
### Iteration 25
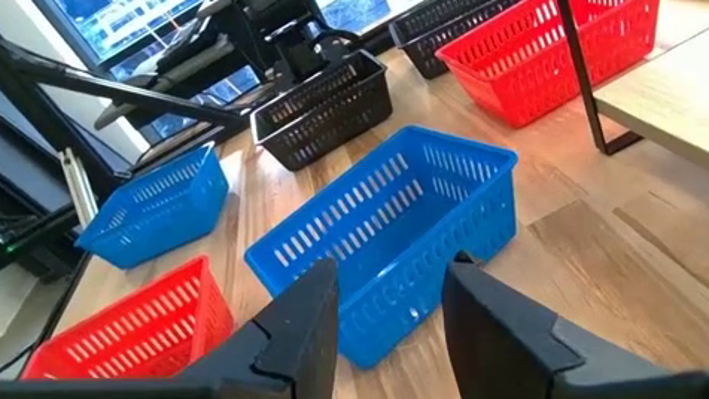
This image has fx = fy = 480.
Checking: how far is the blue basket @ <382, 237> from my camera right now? I'd estimate 36.7 centimetres.

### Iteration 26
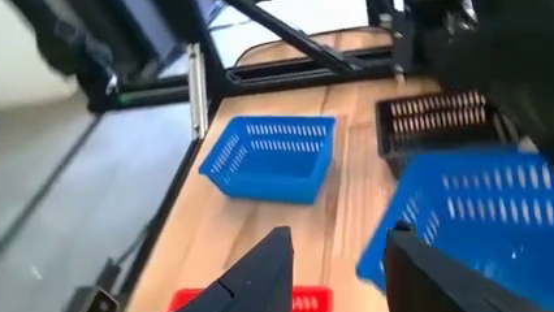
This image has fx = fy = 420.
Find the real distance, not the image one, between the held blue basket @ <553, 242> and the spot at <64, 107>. I'd say 339.1 centimetres.
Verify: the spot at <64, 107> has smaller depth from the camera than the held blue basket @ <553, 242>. No
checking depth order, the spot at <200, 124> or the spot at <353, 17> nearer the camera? The spot at <200, 124> is nearer the lens.
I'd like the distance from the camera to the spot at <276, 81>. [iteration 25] 73.2 centimetres from the camera.

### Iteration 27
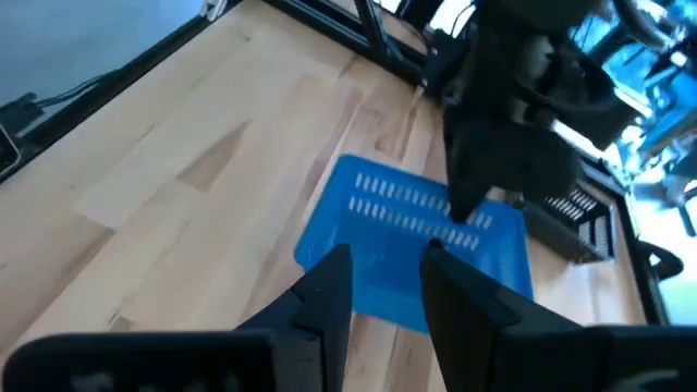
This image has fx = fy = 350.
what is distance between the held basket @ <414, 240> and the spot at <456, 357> I get 21.4 centimetres.
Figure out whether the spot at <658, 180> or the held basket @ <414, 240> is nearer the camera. The held basket @ <414, 240>, I think.
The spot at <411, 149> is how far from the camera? I'd estimate 50.2 centimetres.

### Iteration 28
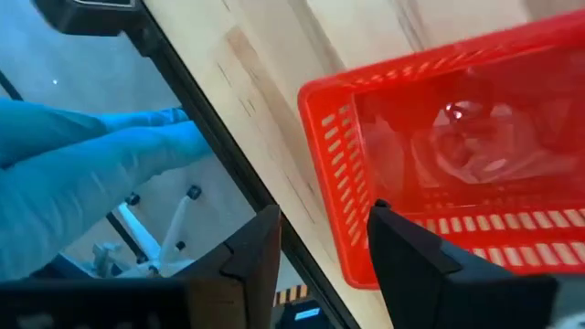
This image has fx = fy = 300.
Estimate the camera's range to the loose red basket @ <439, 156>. The camera is 18.0 centimetres from the loose red basket @ <439, 156>.
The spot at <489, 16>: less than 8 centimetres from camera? No
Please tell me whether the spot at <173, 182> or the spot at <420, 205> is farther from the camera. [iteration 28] The spot at <173, 182> is the more distant one.
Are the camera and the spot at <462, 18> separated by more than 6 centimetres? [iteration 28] Yes
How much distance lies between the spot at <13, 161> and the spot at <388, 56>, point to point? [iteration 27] They're about 48.2 centimetres apart.
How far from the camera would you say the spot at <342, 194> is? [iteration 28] Its depth is about 16.0 centimetres.
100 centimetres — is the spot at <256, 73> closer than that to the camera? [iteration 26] Yes
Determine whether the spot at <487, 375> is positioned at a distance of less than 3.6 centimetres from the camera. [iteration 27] No
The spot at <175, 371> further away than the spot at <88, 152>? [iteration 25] No
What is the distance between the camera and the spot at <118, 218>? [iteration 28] The camera is 147.1 centimetres from the spot at <118, 218>.
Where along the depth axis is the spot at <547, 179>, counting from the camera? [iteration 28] Its depth is about 16.5 centimetres.
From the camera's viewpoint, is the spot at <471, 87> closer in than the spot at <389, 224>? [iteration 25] No
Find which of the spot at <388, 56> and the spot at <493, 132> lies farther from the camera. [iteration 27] I think the spot at <388, 56>.
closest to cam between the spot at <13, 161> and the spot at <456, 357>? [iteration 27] Should be the spot at <456, 357>.
